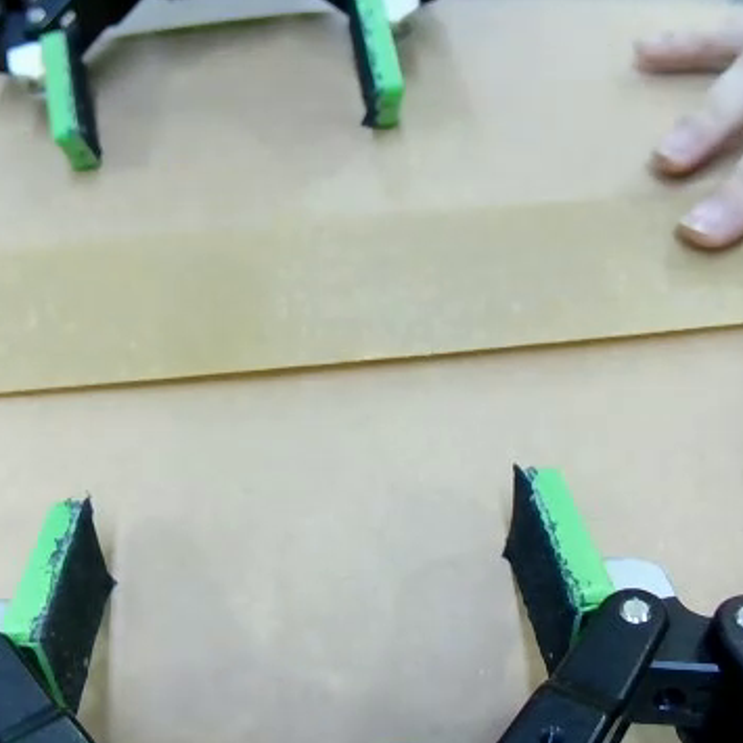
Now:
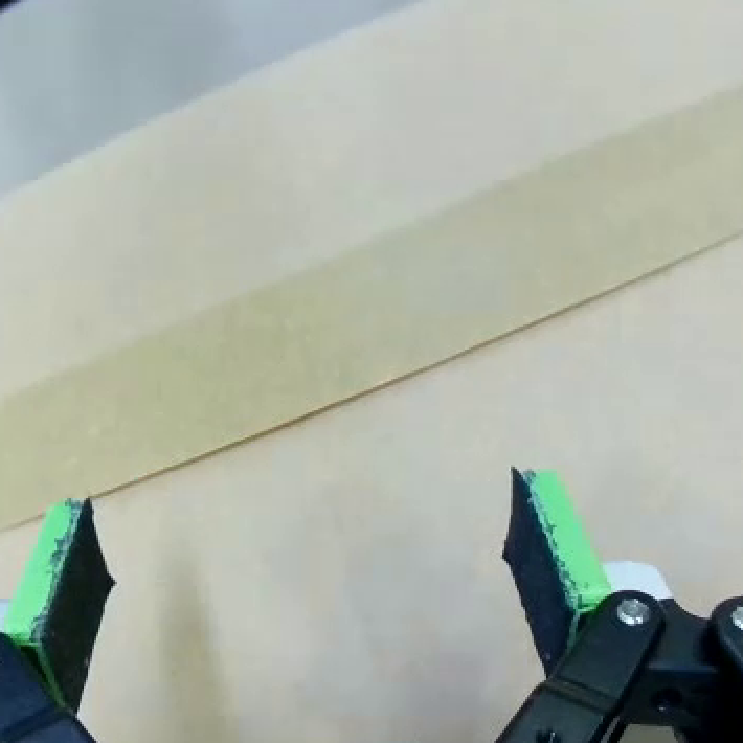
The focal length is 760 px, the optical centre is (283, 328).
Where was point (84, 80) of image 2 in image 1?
out of view
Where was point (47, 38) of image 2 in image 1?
out of view
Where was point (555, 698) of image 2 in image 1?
on the gripper
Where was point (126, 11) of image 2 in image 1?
out of view
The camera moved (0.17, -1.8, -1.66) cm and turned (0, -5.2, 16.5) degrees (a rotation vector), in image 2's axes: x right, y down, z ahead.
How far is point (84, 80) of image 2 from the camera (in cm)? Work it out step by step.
Same point in image 1: out of view, so can't triangulate
Estimated depth ≈ 50.6 cm
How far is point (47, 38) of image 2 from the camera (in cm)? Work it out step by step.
Same point in image 1: out of view, so can't triangulate
Estimated depth ≈ 55.9 cm
